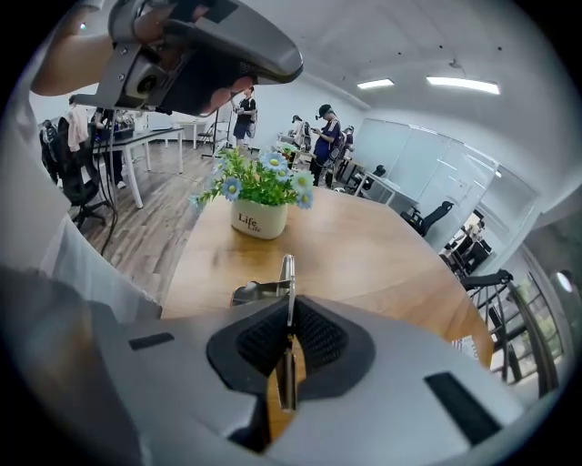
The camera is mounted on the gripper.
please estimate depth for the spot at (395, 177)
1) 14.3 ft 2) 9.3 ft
2
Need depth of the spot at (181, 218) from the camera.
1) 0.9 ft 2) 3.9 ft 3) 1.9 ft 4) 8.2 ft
2
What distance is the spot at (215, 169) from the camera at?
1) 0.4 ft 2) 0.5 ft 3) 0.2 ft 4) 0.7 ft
4
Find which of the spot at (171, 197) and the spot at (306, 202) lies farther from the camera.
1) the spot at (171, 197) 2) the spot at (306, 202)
1
